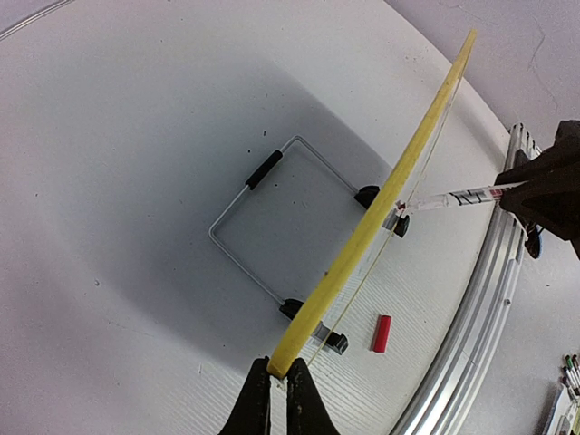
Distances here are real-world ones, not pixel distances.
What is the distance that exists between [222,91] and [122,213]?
0.181 metres

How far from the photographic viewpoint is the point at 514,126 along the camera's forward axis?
593 mm

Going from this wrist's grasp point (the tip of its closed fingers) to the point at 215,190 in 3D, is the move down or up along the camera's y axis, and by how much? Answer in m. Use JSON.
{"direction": "up", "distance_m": 0.072}

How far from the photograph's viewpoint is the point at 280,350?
0.073m

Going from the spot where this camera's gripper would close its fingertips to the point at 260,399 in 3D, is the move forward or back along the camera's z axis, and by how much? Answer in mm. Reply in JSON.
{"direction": "back", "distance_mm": 25}

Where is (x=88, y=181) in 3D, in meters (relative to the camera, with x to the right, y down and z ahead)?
(-0.185, -0.029, 0.254)

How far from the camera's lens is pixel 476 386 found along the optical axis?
31.2 centimetres

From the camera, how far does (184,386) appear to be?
0.743ft

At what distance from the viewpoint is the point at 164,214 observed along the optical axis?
10.65 inches

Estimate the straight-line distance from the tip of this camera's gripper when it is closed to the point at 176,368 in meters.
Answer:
0.183

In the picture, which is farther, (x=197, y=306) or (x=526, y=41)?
(x=526, y=41)

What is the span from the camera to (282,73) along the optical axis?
14.94 inches

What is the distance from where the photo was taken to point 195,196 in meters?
0.287

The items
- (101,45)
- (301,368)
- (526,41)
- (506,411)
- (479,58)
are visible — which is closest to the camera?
(301,368)

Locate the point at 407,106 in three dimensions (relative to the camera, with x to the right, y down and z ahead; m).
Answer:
(0.202, -0.170, 0.451)

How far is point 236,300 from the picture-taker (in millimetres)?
268

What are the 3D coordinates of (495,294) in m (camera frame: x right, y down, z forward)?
(0.320, 0.123, 0.376)

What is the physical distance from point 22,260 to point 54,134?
0.434ft

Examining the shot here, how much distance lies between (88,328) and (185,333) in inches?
3.41

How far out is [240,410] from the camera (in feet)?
0.209

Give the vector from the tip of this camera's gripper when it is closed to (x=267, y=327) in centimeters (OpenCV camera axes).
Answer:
(-1.4, 5.4, 17.6)

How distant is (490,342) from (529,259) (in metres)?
0.225

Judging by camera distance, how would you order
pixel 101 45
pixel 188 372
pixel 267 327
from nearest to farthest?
pixel 188 372
pixel 267 327
pixel 101 45

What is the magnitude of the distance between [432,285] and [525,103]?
0.549 metres

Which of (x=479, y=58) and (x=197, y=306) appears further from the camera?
(x=479, y=58)

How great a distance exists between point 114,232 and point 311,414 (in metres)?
0.246
